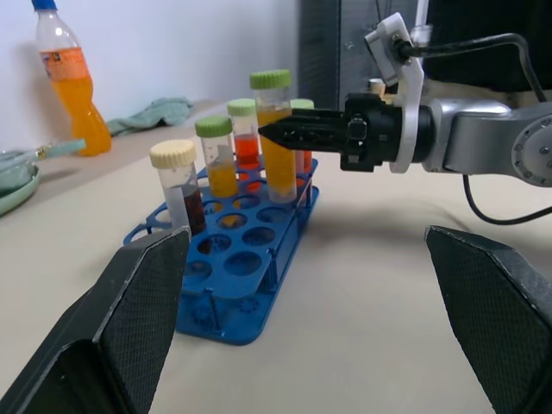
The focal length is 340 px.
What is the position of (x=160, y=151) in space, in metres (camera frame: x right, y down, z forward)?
(-0.087, -0.043, 0.250)

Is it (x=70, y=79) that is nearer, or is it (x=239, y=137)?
(x=239, y=137)

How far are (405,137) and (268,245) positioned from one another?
0.448 feet

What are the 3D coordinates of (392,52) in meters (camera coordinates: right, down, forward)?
(0.084, -0.116, 0.247)

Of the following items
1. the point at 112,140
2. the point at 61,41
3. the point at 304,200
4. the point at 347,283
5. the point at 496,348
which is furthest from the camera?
the point at 112,140

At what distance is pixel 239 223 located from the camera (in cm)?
30.3

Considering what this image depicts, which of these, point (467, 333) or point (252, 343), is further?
point (252, 343)

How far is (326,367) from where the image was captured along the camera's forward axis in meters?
0.219

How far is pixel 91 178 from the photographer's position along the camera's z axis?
1.760 feet

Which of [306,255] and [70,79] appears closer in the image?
[306,255]

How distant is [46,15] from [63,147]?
0.735 feet

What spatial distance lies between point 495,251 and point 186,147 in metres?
0.224

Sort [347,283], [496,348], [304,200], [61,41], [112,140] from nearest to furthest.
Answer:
[496,348] → [347,283] → [304,200] → [61,41] → [112,140]

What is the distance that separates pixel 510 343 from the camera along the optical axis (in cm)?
6.6

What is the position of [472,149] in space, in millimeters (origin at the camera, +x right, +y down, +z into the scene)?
(152, -47, 265)

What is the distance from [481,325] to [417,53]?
218mm

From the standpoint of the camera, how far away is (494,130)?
25.3 centimetres

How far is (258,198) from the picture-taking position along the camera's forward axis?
0.339m

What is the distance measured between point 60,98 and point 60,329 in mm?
664

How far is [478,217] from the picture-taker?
0.357 m

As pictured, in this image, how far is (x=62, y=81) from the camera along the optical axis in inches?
22.24

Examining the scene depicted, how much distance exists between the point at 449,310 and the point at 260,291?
20.0 centimetres

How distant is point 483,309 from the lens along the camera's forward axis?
74 mm
